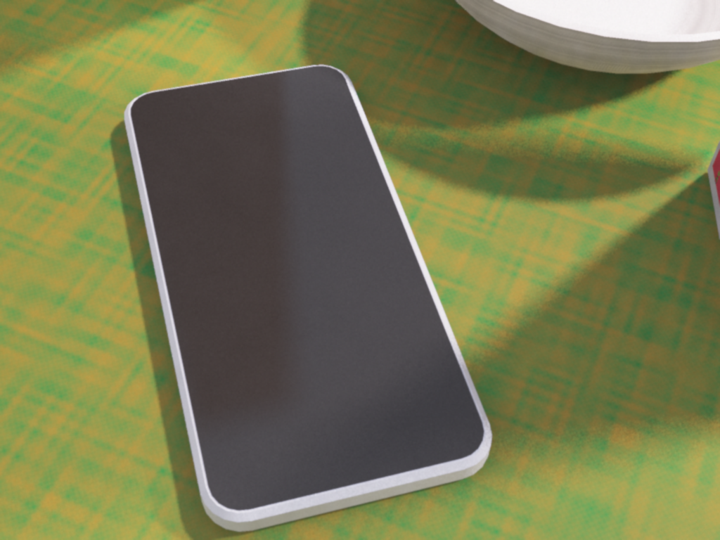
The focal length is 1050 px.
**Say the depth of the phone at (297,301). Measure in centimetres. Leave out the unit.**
27

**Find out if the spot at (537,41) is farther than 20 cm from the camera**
Yes.

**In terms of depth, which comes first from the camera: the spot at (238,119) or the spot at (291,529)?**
spot at (291,529)

